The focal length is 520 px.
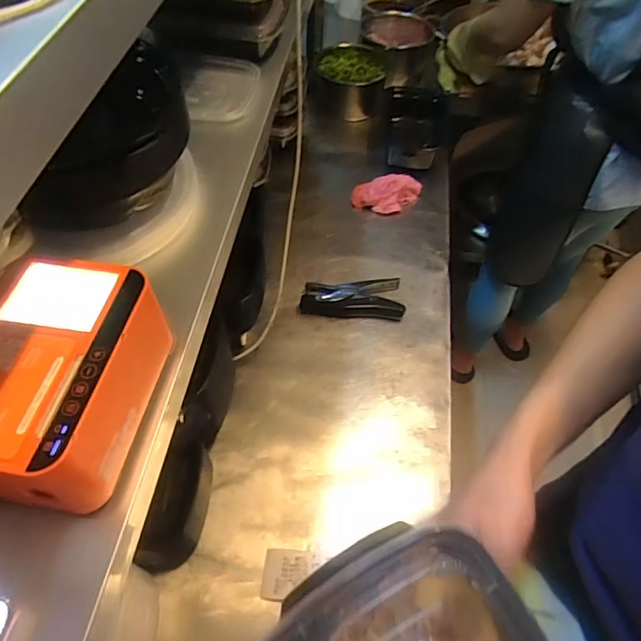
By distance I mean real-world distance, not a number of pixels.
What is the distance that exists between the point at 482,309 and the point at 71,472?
1287 millimetres

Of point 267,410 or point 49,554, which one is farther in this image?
point 267,410

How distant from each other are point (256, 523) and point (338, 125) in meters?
0.900

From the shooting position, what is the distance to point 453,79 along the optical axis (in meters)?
1.337

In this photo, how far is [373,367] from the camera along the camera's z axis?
32.20 inches

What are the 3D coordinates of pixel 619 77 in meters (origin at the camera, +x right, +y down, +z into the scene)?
(0.493, -0.401, 0.860)

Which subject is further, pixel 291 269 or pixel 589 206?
pixel 589 206

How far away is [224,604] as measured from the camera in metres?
0.599

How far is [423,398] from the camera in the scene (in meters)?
0.792

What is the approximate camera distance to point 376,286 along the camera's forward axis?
896 mm

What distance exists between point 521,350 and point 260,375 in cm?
128.0

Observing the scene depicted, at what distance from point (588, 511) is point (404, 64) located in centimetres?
108.1

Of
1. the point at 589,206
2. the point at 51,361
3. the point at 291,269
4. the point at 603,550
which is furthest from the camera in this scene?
the point at 589,206

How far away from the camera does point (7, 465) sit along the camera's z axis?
1.038 feet

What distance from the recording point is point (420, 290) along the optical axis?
90.2 cm

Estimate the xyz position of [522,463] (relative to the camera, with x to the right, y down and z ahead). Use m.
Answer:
(0.154, 0.109, 0.396)

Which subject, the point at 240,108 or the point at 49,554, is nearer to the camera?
the point at 49,554

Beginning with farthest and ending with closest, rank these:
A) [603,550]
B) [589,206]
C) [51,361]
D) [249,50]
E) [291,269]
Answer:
[589,206] → [291,269] → [249,50] → [603,550] → [51,361]

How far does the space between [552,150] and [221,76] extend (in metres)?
0.626

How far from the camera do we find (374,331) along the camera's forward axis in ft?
2.802

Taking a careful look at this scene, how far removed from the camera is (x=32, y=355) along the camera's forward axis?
0.364 metres

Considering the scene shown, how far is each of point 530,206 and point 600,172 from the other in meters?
0.146

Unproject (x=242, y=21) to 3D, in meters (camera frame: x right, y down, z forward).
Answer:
(-0.109, -0.415, 0.722)
